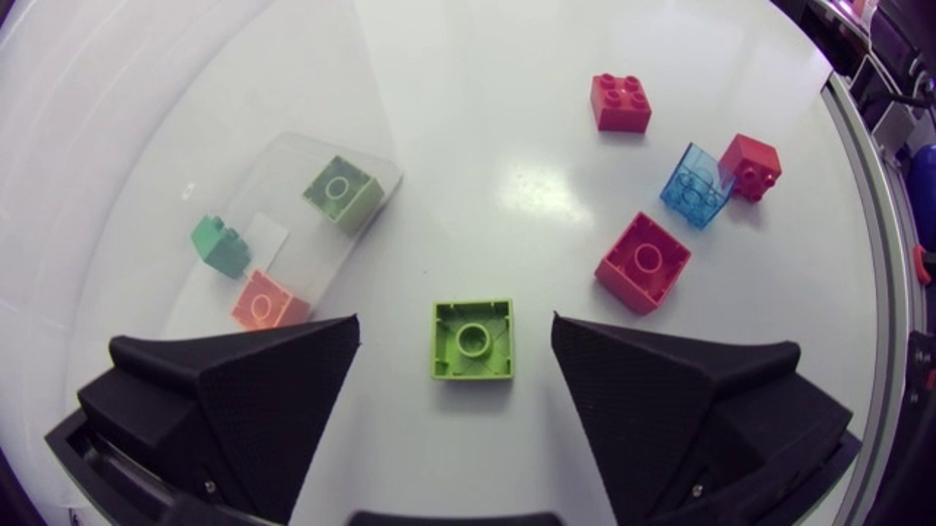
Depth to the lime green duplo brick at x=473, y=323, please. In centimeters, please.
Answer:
Somewhere near 12.6 cm.
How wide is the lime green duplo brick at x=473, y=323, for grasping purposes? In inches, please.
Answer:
Best guess: 1.3 in.
